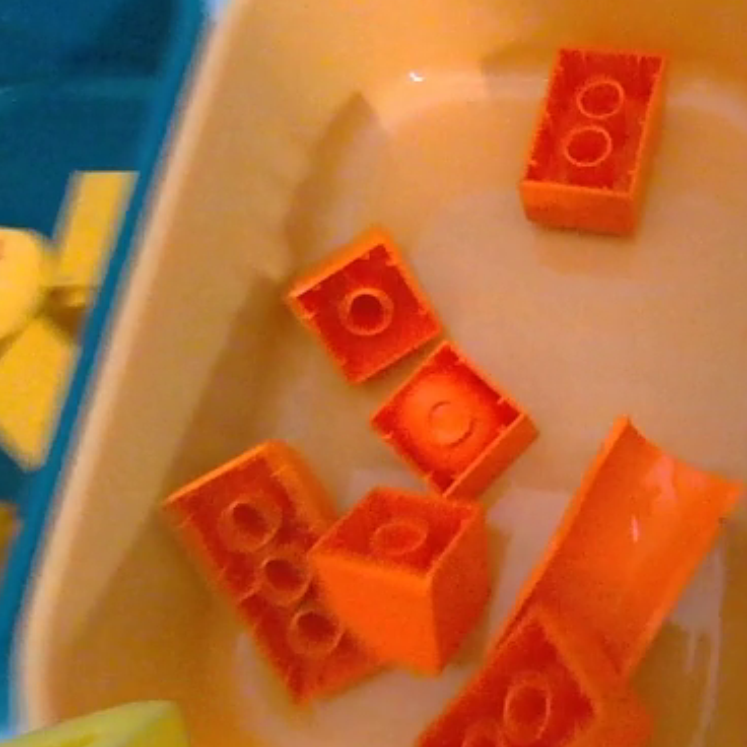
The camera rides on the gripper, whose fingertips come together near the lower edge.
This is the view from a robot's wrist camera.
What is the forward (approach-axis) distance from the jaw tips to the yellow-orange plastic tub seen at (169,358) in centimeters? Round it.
12
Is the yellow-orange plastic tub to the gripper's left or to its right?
left
